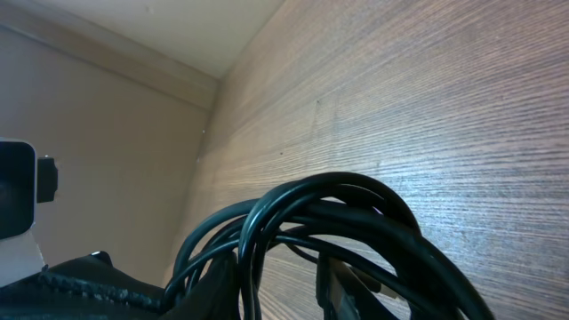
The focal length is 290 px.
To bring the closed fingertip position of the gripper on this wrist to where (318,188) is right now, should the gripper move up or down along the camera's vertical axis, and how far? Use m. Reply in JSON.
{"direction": "up", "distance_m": 0.027}

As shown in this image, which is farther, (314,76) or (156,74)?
(156,74)

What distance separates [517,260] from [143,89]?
0.88 meters

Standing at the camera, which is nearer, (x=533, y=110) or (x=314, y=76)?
(x=533, y=110)

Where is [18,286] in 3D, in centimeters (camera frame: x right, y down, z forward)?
(-9.9, 4.8, 10.8)

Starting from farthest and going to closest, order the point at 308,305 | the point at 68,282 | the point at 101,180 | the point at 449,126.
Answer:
the point at 101,180 > the point at 308,305 > the point at 449,126 > the point at 68,282

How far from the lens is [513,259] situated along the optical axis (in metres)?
0.13

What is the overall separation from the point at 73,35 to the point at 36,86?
16.4 cm

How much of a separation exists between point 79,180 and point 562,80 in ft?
2.87

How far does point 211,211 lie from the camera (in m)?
0.58

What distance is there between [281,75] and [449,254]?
0.37m

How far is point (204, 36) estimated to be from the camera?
2.394ft

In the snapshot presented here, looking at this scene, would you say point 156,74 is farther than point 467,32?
Yes

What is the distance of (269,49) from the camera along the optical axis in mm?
554

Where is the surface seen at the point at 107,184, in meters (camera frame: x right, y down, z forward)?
(-0.454, 0.065, 0.746)

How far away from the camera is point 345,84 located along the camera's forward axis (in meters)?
0.30

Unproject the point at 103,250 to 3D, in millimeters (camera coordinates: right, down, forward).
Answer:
(-453, 231, 728)

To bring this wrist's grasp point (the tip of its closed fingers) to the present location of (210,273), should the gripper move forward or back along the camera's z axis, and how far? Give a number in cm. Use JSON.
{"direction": "back", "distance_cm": 2.0}

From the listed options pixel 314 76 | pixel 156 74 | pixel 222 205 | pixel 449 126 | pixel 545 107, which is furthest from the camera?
pixel 156 74

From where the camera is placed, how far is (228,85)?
780 mm

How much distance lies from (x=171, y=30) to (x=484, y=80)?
29.43 inches

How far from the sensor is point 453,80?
18.8 centimetres

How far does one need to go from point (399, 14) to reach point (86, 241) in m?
0.82

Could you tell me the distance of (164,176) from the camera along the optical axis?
809 mm

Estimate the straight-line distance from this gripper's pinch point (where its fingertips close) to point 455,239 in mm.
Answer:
115

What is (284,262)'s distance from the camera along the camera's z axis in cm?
29.5

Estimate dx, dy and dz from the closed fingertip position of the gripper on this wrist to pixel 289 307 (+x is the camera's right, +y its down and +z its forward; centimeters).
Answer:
(0.7, 10.3, 17.3)
